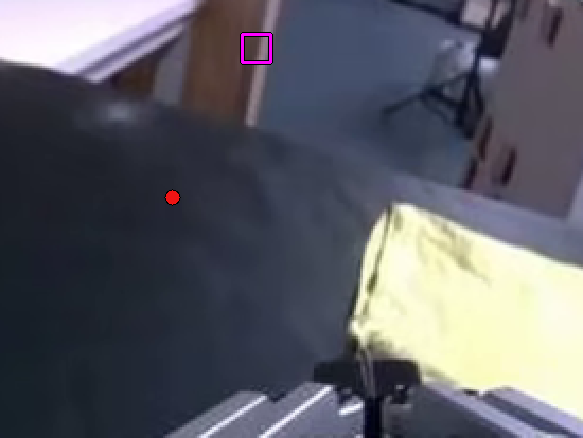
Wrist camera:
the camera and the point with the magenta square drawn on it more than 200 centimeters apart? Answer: No
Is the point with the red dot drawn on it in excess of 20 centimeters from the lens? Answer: Yes
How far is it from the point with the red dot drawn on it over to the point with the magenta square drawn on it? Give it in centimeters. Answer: 63.4
